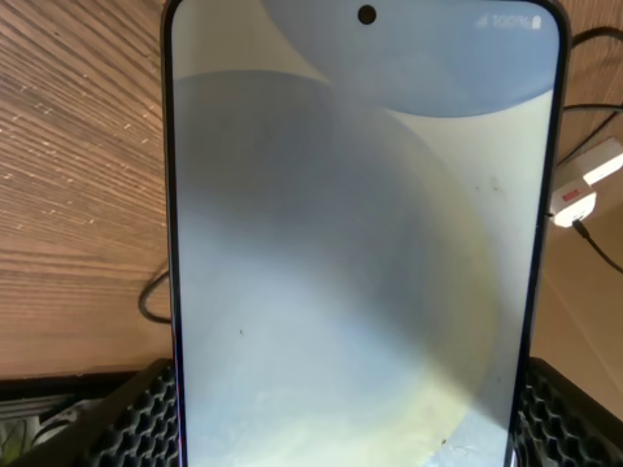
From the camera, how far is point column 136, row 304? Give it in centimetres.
Around 36.3 cm
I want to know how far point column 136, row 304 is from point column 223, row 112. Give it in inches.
Around 12.8 in
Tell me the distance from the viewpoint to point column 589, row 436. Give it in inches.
Around 2.7 in
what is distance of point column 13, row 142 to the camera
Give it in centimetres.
Around 18.4 cm
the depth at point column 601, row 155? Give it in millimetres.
Around 463 mm
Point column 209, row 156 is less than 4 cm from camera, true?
Nope
